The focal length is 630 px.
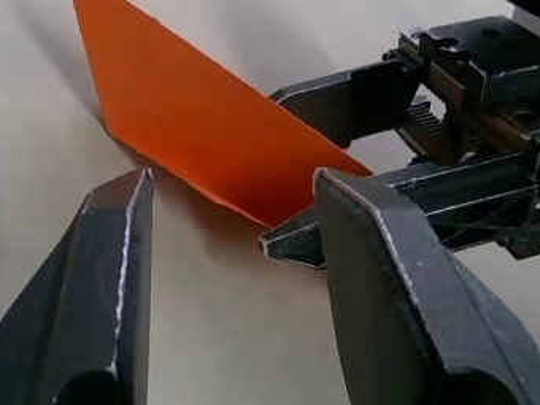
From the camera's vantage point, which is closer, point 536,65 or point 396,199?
point 396,199

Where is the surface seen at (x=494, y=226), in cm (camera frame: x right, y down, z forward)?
(6.6, 0.6, 19.7)

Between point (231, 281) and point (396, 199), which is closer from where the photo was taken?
point (396, 199)

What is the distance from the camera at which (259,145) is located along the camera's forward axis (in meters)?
0.20

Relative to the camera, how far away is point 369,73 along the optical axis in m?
0.22

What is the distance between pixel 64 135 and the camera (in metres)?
0.18

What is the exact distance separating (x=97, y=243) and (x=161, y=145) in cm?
12.5

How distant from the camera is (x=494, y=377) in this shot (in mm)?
65

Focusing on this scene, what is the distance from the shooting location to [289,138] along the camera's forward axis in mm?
195

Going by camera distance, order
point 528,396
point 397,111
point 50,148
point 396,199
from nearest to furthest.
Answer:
point 528,396
point 396,199
point 50,148
point 397,111

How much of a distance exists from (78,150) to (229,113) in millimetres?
47

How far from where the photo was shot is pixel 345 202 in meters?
0.09

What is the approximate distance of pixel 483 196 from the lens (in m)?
0.18

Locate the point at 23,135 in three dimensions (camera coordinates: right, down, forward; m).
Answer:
(-0.070, -0.019, 0.171)

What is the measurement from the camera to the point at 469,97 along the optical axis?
19.9cm

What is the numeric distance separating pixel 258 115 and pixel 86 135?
5.3 cm

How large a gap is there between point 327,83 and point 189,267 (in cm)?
8.2

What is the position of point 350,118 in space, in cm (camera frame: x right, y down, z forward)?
(2.8, -3.1, 23.0)

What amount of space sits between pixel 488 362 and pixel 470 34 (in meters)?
0.17

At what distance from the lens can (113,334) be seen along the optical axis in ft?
0.21

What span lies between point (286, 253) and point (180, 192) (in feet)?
0.14

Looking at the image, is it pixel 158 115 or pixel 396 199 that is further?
pixel 158 115

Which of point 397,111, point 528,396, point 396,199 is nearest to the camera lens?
point 528,396
